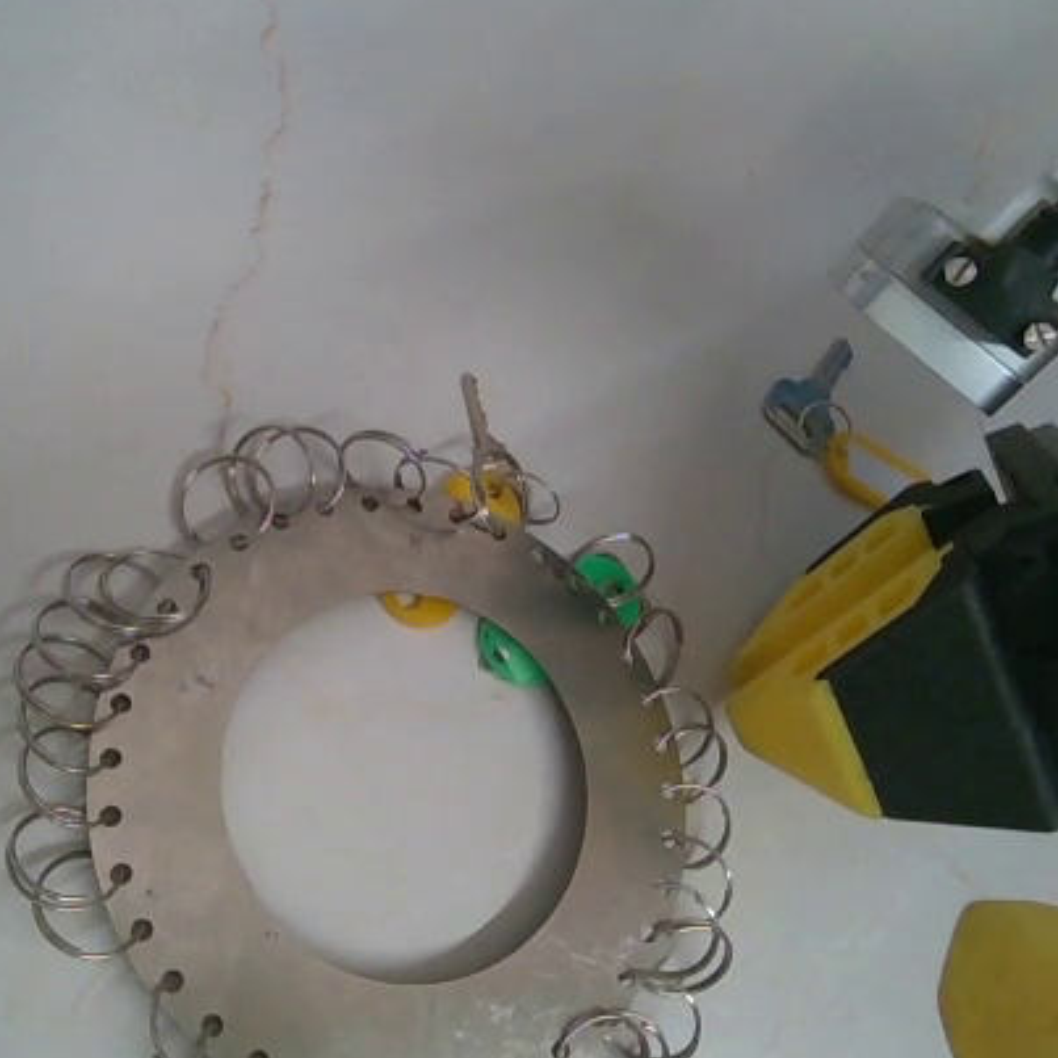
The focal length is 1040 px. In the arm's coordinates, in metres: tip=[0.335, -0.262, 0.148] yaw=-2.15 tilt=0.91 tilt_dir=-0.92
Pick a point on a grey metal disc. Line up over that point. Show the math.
Grey metal disc: at (392, 1040)
Going straight down, the gripper lands at: (179, 983)
Gap right in the picture ≈ 0.043 m
Gap up in the picture ≈ -0.011 m
Picture right, in the arm's axes = (cos(yaw), sin(yaw)) = (cos(-2.15), sin(-2.15)) = (-0.547, -0.837)
Picture up, in the arm's axes = (-sin(yaw), cos(yaw)) = (0.837, -0.547)
Move = gap right × picture right + gap up × picture up = 0.043 × (-0.547, -0.837) + (-0.011) × (0.837, -0.547) = (-0.033, -0.030) m
Goal = tip + move = (0.335, -0.262) + (-0.033, -0.030) = (0.302, -0.292) m
Length of the move = √((-0.033)² + (-0.030)²) = 0.045 m
Lined up to begin with (within 0.02 m)? 0.045 ≥ 0.02, so no
